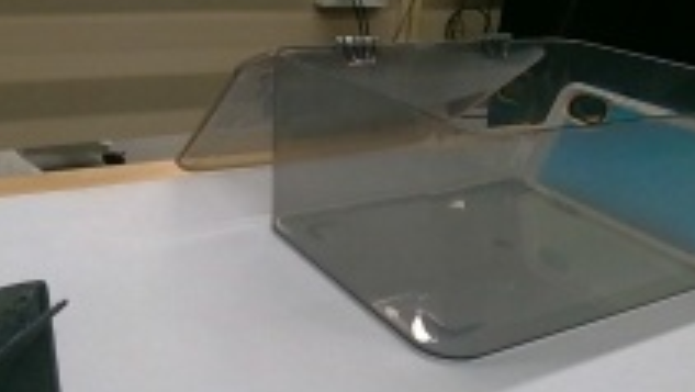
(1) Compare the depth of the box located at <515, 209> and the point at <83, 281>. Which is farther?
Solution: The point at <83, 281>
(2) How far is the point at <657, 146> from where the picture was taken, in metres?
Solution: 0.305 m
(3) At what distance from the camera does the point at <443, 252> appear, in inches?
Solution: 11.0 in
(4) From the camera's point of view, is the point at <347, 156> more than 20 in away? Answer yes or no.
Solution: No
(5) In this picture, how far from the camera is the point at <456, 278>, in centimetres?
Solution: 27.8 cm
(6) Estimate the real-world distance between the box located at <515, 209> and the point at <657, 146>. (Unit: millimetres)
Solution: 76 mm
